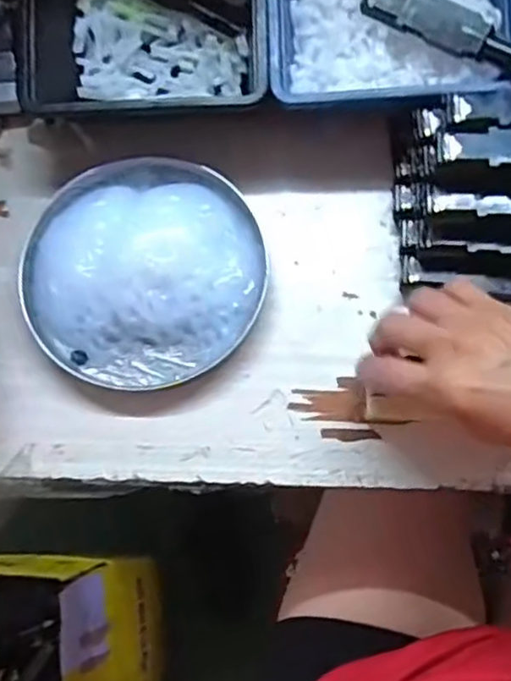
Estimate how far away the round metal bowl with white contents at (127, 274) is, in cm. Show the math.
Opposite edges: (17, 274), (269, 274)
Real span ≈ 15.0 cm
Apparent span = 269 − 17 = 252 px
Focal length ≈ 670 px
Depth = focal length × real span ÷ apparent span = 670 × 15.0 ÷ 252 = 39.9 cm
